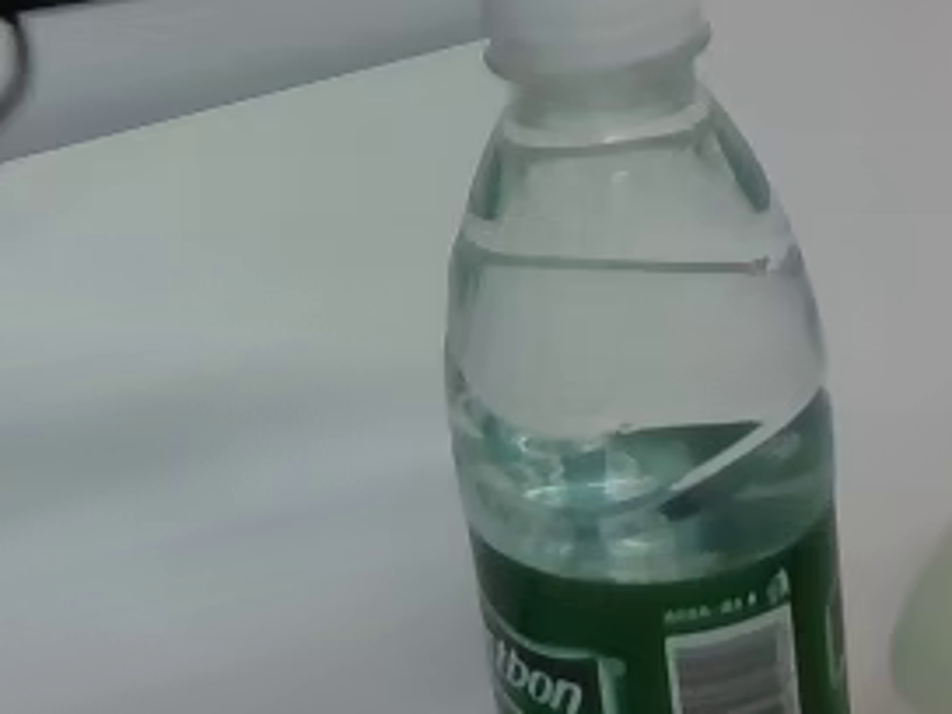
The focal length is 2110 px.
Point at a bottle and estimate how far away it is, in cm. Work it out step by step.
Pixel: (638, 404)
Endpoints: (458, 461), (826, 416)
Size in pixels = sqrt((826 - 458)^2 + (461 - 416)^2) = 371 px
True size: about 5.7 cm
Distance from the camera = focal length * true size / size in pixels = 2110 * 5.7 / 371 = 32.4 cm
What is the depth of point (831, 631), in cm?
34.1
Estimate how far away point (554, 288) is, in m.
0.320
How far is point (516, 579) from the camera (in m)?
0.339
